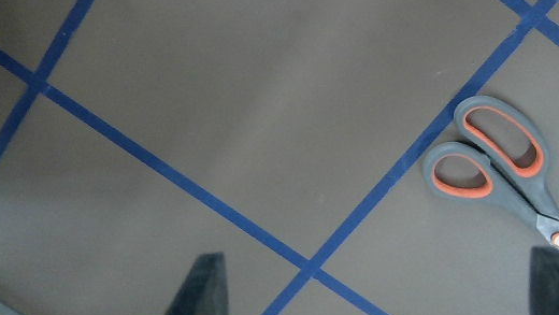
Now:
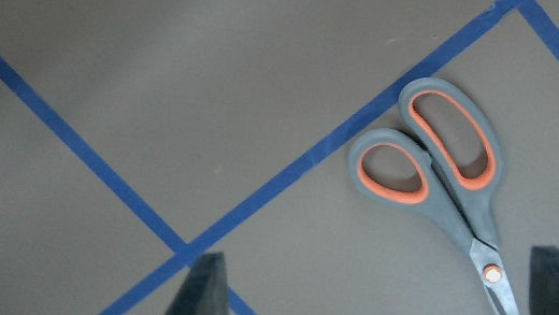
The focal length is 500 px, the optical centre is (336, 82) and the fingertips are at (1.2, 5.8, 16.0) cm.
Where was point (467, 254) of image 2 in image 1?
[535, 228]
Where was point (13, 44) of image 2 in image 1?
[147, 135]
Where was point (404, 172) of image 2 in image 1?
[470, 173]
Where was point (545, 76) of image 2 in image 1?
out of view
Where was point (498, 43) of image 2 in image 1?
[525, 58]
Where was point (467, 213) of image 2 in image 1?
[527, 196]
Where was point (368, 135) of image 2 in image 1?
[435, 151]
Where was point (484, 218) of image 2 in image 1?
[543, 197]
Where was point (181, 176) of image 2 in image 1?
[293, 209]
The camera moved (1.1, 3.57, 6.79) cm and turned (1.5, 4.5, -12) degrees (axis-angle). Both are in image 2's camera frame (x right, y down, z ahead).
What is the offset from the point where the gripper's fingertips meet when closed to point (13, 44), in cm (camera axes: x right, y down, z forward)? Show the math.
Match in image 1: (147, 135)
Lens distortion: small
Without the rotation = (147, 135) rotated by (-1.5, -4.5, 12) degrees = (92, 104)
Disparity in x = 92 - 13 = 79 px
Pixels from centre = 92 - 336 = -244 px
Depth = (focal length * move right - pixels from centre * move ahead) / disparity = (500 * 1.1 - (-244) * 6.79) / 79 = (550 - (-1656.76)) / 79 = 2206.76 / 79 = 27.9 cm
Right of the camera = (x - centre x) * depth / focal length = (13 - 336) * 27.9 / 500 = -18.0 cm
Down from the camera = (y - centre y) * depth / focal length = (44 - 82) * 27.9 / 500 = -2.1 cm
Offset = (right, down, depth) - fingertips = (-18.0, -2.1, 27.9) - (1.2, 5.8, 16.0) = (-19.2, -7.9, 11.9) cm
Would the fingertips close on that exact spot? no
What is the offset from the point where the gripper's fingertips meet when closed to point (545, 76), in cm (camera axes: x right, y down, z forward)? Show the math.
Match in image 1: out of view, so can't triangulate
Depth by eye: about 26.2 cm
Right of the camera = (x - centre x) * depth / focal length = (545 - 336) * 26.2 / 500 = 11.0 cm
Down from the camera = (y - centre y) * depth / focal length = (76 - 82) * 26.2 / 500 = -0.3 cm
Offset = (right, down, depth) - fingertips = (11.0, -0.3, 26.2) - (1.2, 5.8, 16.0) = (9.8, -6.1, 10.2) cm
Would the fingertips close on that exact spot? no
